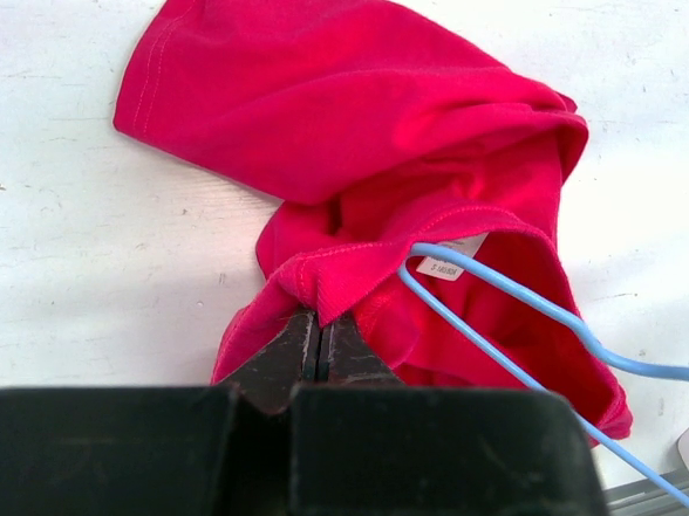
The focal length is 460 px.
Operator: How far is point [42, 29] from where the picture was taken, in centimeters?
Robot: 24.8 centimeters.
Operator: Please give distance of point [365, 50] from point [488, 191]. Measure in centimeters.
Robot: 9.5 centimeters.
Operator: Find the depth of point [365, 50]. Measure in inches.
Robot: 9.1 inches.
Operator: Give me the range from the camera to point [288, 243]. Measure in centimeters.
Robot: 26.1 centimeters.
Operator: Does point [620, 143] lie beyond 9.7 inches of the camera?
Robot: Yes.
